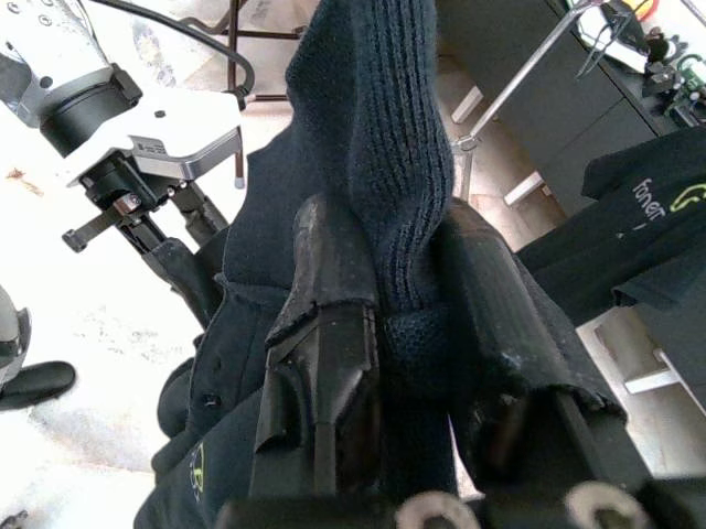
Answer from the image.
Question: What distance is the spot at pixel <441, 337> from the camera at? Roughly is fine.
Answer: Close to 67 millimeters.

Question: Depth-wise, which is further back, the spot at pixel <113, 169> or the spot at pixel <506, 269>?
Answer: The spot at pixel <113, 169> is farther.

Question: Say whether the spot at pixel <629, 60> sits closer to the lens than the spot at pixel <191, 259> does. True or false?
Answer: false

